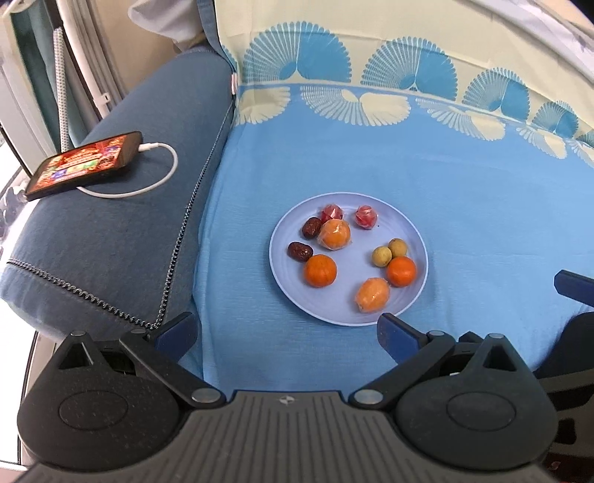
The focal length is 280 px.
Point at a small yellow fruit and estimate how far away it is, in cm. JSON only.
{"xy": [382, 253], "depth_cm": 32.9}
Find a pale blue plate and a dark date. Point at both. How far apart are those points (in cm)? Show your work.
Pale blue plate: at (333, 304), depth: about 31.4 cm
Dark date: at (310, 230), depth: about 36.1 cm
Offset in the image plane: about 9.1 cm
Depth offset = 36.1 - 31.4 = 4.7 cm
Total distance = sqrt(offset in the image plane^2 + depth offset^2) = sqrt(9.1^2 + 4.7^2) = 10.2 cm
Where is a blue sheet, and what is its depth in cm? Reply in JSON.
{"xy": [502, 212], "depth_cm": 38.4}
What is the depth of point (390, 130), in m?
0.53
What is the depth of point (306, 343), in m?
0.29
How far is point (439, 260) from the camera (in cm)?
34.0
